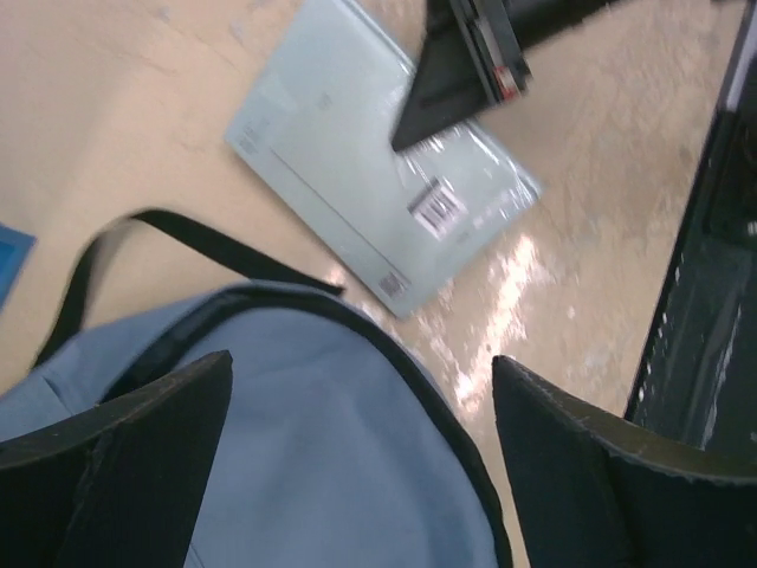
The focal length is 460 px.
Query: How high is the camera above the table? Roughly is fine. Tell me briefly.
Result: The lens's height over the table is 395 mm.
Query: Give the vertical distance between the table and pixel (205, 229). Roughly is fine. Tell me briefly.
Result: Relative to the table, the height of pixel (205, 229) is 0 mm.
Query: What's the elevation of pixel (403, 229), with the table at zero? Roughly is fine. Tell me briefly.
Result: Relative to the table, the height of pixel (403, 229) is 49 mm.
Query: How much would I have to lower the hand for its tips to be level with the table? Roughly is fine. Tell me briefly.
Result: The fingertips are 245 mm off the table.
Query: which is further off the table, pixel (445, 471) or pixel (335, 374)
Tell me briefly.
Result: Of pixel (445, 471) and pixel (335, 374), pixel (445, 471) is higher.
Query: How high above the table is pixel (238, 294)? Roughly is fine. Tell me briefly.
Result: Relative to the table, the height of pixel (238, 294) is 85 mm.
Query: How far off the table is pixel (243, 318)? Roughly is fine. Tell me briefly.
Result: Measured up from the table, pixel (243, 318) is at 76 mm.
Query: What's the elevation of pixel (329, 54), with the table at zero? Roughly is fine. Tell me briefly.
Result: Measured up from the table, pixel (329, 54) is at 90 mm.
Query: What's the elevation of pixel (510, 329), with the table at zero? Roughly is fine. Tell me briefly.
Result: Relative to the table, the height of pixel (510, 329) is 0 mm.
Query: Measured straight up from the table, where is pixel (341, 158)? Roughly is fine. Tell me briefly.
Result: Measured up from the table, pixel (341, 158) is at 58 mm.
